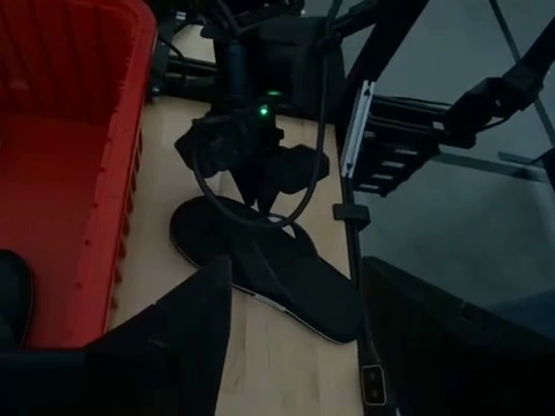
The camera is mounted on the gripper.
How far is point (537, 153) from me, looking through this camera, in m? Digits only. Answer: 2.510
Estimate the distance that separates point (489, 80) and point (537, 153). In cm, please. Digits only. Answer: 230.6
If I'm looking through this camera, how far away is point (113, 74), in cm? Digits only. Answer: 45.4
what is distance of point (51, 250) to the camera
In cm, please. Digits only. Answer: 43.5
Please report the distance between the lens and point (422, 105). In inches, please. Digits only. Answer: 29.1
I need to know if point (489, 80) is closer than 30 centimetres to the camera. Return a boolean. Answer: False
